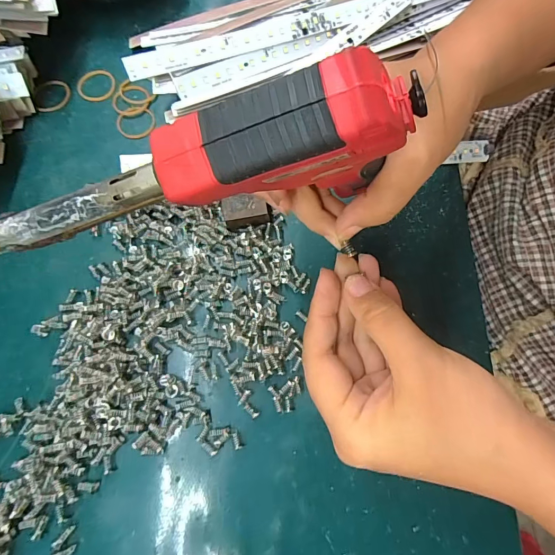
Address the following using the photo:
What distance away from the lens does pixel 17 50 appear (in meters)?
0.309

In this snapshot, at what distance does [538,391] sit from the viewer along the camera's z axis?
0.987ft

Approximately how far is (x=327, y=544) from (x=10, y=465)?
0.640 feet

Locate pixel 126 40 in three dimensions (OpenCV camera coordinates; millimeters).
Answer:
(-140, -223, 349)

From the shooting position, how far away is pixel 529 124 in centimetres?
31.2

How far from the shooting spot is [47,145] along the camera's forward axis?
0.322m

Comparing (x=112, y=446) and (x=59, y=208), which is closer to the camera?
(x=59, y=208)

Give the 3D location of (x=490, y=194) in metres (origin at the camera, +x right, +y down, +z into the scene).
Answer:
(0.193, -0.076, 0.314)

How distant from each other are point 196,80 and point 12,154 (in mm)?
161

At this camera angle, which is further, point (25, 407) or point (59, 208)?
point (25, 407)

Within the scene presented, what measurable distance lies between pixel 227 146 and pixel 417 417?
13.5 centimetres

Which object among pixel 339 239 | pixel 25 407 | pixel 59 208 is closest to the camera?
pixel 59 208

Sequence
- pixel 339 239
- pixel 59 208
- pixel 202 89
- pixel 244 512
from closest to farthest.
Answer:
pixel 59 208 < pixel 339 239 < pixel 244 512 < pixel 202 89

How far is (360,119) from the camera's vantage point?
0.106 meters

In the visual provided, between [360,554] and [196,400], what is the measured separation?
0.437 feet

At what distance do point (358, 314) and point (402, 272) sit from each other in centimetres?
10.0

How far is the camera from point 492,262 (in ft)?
1.075

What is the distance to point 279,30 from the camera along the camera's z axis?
288mm

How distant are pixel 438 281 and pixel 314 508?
168 mm

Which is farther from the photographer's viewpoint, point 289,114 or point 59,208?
point 59,208

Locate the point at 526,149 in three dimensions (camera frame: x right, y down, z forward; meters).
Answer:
(0.220, -0.113, 0.300)

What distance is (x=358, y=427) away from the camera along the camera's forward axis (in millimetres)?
172

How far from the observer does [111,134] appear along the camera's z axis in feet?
1.053
